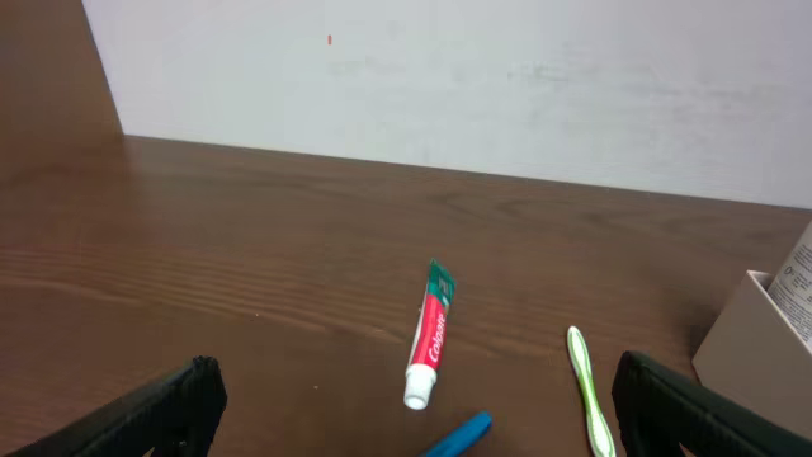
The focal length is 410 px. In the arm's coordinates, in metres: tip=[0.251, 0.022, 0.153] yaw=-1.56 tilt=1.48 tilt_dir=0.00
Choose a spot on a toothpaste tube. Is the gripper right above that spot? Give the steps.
Toothpaste tube: at (429, 337)
Going straight down, the gripper lands: below the image
Offset right in the image ≈ 0.028 m
Offset up in the image ≈ 0.155 m
Image right, in the arm's axes = (cos(yaw), sin(yaw)) = (cos(-1.56), sin(-1.56)) = (0.011, -1.000)
Image up, in the arm's axes = (-sin(yaw), cos(yaw)) = (1.000, 0.011)
Move = offset right × image right + offset up × image up = 0.028 × (0.011, -1.000) + 0.155 × (1.000, 0.011) = (0.155, -0.026) m
Goal = tip + move = (0.251, 0.022) + (0.155, -0.026) = (0.406, -0.004) m
Length of the move = √(0.155² + (-0.026)²) = 0.157 m
Lined up (within 0.02 m)? 0.157 ≥ 0.02, so no
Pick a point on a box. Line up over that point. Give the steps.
Box: at (754, 356)
Going straight down, the gripper lands: below the image
Offset right in the image ≈ 0.221 m
Offset up in the image ≈ 0.110 m
Image right, in the arm's axes = (cos(yaw), sin(yaw)) = (cos(-1.56), sin(-1.56)) = (0.011, -1.000)
Image up, in the arm's axes = (-sin(yaw), cos(yaw)) = (1.000, 0.011)
Move = offset right × image right + offset up × image up = 0.221 × (0.011, -1.000) + 0.110 × (1.000, 0.011) = (0.112, -0.220) m
Goal = tip + move = (0.251, 0.022) + (0.112, -0.220) = (0.363, -0.198) m
Length of the move = √(0.112² + (-0.220)²) = 0.247 m
Lined up already (within 0.02 m)? 0.247 ≥ 0.02, so no
